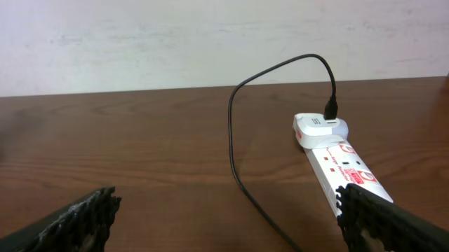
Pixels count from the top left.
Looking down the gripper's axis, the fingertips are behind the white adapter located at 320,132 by 22.3 centimetres.
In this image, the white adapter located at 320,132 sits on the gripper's right.
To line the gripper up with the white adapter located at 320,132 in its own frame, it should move 13.9 centimetres right and 7.5 centimetres down.
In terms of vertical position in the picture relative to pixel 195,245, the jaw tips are further up.
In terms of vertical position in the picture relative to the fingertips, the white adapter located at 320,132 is further up.
